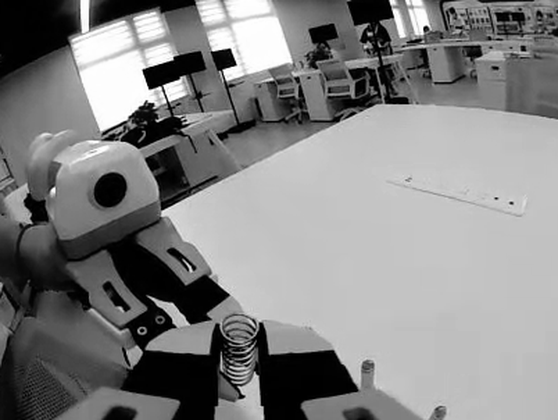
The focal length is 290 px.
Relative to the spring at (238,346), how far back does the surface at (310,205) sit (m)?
Roughly 0.51 m.
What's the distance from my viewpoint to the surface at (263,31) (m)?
Roughly 4.79 m.
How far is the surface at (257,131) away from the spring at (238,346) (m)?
Roughly 4.70 m.
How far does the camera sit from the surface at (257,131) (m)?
Roughly 4.61 m.
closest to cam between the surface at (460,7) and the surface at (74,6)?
The surface at (74,6).
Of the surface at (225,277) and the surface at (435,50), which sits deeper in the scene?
The surface at (435,50).
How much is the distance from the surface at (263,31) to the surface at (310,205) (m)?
Roughly 5.36 m.
